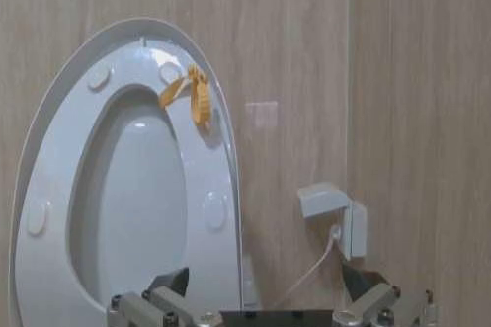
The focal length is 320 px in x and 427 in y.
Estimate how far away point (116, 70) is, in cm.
58.3
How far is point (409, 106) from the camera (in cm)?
56.9
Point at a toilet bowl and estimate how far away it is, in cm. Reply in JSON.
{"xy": [127, 189], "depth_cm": 60.1}
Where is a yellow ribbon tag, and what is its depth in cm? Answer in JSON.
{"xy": [200, 99], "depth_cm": 52.8}
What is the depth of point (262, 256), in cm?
90.8
